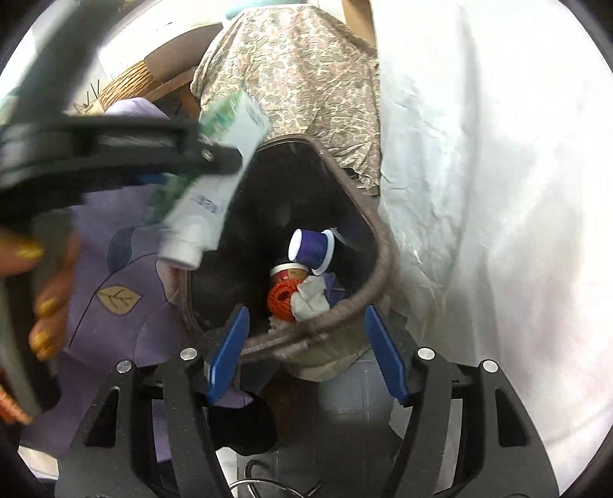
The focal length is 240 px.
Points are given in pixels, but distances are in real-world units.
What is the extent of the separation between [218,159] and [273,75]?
58.8cm

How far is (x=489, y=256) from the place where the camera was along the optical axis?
5.01 inches

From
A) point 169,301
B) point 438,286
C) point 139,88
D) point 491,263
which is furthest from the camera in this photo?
point 139,88

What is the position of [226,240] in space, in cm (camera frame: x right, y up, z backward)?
(-13.4, 1.3, -37.6)

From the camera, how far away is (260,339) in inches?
6.71

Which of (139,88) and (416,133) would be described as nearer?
(416,133)

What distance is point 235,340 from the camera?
87 mm

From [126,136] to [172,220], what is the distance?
0.080 metres

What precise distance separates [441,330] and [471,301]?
0.284 feet

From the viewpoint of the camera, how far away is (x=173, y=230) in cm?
13.4

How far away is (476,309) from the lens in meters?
0.143

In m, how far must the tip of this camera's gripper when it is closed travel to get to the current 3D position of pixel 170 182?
0.124

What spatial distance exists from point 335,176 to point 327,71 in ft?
1.603

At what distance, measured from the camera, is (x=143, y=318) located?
184 millimetres

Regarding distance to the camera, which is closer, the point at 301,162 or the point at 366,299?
the point at 366,299

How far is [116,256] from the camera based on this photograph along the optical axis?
167 mm

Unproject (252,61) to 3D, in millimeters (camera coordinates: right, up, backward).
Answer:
(-152, 516, -487)

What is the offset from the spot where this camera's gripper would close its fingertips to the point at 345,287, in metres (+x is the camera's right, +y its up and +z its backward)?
(0.072, -0.038, -0.307)

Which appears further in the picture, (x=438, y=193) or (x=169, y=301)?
(x=438, y=193)

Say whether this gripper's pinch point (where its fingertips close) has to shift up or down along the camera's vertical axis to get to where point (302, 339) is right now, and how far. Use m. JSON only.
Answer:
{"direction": "down", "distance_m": 0.032}

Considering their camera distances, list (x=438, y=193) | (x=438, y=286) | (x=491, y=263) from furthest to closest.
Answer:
(x=438, y=286)
(x=438, y=193)
(x=491, y=263)

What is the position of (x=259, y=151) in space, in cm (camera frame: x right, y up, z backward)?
(-7.5, 15.3, -34.7)

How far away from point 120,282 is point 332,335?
0.197 meters

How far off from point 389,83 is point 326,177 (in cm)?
19.8

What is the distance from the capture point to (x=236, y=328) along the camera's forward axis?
0.091 m

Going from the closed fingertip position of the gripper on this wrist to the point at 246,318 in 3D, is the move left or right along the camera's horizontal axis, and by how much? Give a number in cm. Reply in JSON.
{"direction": "left", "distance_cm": 2.9}

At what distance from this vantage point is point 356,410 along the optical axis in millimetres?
529
